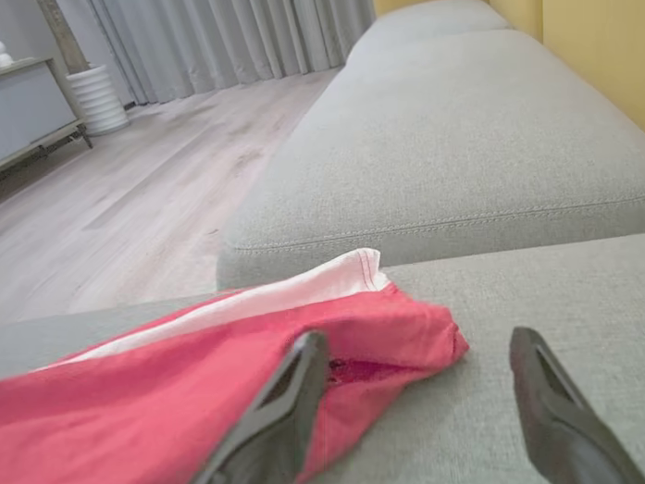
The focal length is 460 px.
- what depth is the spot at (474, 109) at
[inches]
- approx. 25.2 in
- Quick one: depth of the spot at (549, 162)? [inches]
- approx. 18.8 in
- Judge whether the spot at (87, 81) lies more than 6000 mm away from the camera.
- no
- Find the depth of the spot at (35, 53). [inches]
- approx. 123.2 in
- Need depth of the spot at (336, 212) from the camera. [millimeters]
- approx. 524 mm
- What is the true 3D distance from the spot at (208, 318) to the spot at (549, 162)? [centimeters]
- approx. 39.0 cm
